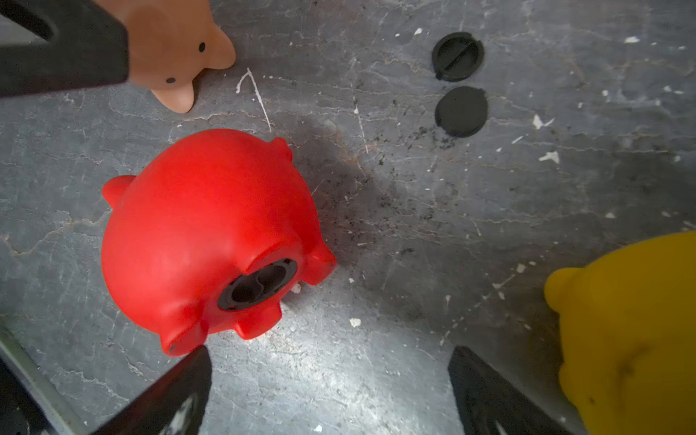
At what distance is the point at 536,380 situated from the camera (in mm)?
147

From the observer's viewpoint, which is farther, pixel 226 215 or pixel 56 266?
pixel 56 266

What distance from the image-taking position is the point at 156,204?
106 mm

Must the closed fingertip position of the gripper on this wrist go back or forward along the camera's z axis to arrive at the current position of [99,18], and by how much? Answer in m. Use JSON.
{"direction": "back", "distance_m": 0.032}

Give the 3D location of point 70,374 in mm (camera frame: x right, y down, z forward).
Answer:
(-242, 134, 223)

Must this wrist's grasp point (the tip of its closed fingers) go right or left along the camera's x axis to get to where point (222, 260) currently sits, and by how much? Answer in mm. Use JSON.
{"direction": "left", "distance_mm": 49}

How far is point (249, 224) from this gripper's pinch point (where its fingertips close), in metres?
0.06

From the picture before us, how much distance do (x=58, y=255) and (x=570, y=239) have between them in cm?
44.5

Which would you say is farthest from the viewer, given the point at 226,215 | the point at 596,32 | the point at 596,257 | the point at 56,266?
the point at 56,266

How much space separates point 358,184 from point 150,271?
0.14 meters

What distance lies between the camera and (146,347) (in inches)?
8.24

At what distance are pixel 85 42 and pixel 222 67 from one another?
0.637ft

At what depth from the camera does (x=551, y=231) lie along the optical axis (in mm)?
157

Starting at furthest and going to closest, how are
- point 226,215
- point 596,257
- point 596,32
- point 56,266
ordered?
point 56,266
point 596,32
point 596,257
point 226,215

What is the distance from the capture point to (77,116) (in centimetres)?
27.7

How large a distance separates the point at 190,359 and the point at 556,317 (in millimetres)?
198

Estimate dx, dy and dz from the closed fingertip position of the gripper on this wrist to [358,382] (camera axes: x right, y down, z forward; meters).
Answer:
(0.015, 0.055, 0.073)

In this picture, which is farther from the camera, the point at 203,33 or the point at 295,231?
the point at 203,33

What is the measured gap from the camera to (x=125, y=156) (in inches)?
9.84

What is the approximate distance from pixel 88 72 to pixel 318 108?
6.35 inches

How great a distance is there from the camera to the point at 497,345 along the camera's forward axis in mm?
153

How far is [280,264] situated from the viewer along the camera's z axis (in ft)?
0.40

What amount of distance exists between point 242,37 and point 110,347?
294 millimetres

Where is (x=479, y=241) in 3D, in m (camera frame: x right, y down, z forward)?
(0.098, 0.015, 0.165)

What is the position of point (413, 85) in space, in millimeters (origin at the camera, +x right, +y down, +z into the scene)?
(62, -98, 193)

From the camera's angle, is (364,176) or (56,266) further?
(56,266)

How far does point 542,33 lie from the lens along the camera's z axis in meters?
0.18
